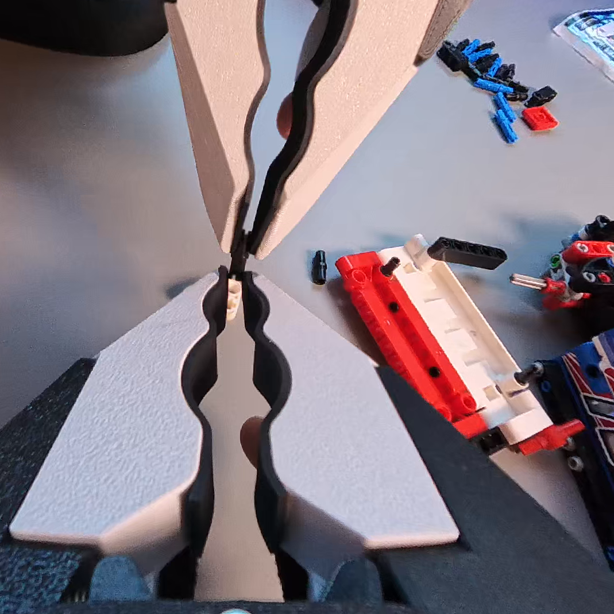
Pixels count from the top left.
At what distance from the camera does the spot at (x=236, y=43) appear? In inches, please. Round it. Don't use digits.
four inches

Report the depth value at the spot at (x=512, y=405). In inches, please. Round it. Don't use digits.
eight inches

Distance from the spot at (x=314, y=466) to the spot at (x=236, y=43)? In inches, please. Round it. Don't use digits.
four inches

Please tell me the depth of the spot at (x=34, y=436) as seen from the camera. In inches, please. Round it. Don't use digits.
three inches

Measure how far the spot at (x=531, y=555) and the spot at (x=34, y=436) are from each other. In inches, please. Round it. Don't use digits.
three inches

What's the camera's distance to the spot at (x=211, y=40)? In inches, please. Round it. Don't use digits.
four inches

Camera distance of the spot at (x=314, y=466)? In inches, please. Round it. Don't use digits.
three inches

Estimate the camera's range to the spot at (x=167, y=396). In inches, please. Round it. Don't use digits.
three inches

